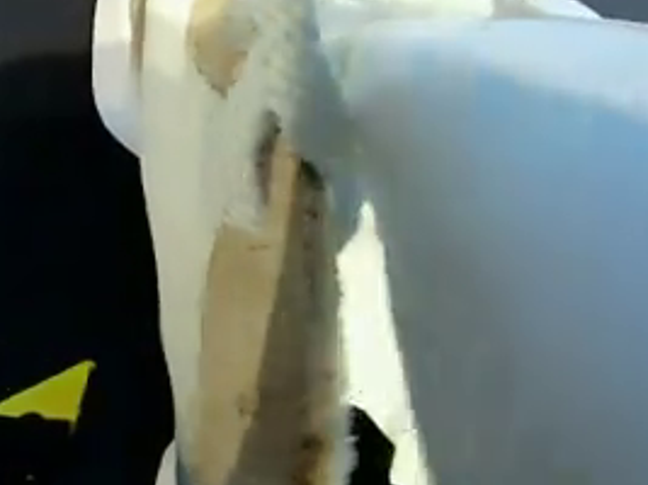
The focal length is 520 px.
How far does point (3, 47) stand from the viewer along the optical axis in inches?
4.66

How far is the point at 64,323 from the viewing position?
0.430 feet

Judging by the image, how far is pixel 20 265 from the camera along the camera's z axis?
12.5cm

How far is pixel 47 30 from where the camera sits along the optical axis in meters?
0.124

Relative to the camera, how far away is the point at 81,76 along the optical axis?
0.130 m

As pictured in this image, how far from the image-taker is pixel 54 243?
0.129 metres
